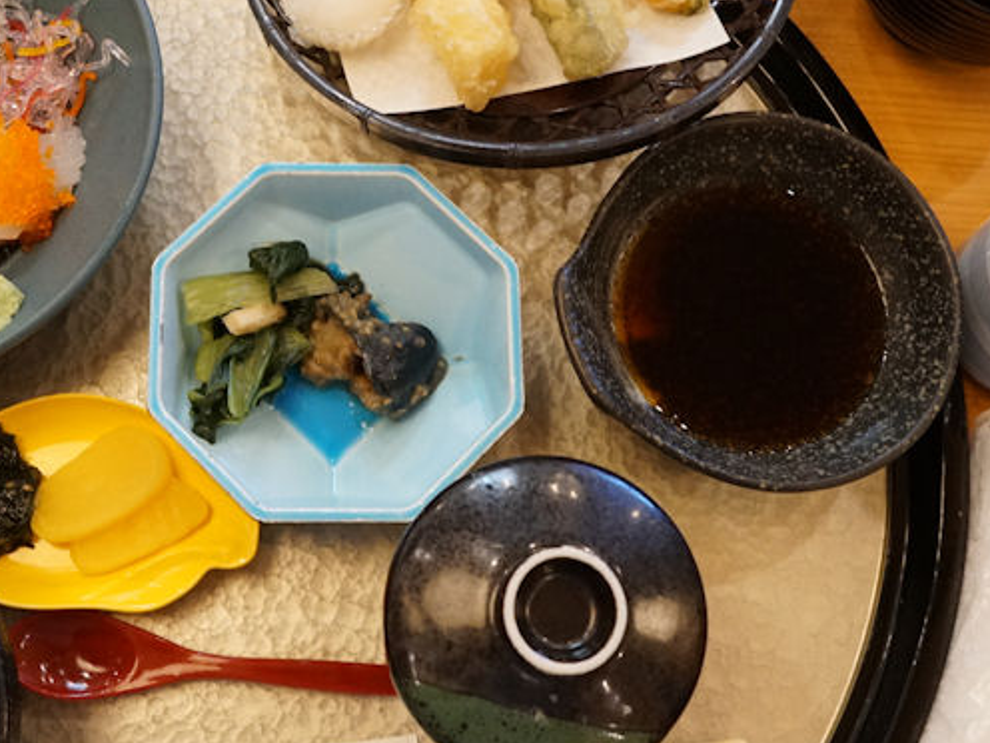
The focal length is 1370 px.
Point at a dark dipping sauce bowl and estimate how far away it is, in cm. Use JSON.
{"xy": [765, 302], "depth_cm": 41.5}
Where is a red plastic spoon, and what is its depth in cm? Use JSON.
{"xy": [154, 662], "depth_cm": 40.7}
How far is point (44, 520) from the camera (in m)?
0.402
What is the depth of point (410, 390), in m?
0.410
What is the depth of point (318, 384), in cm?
41.8
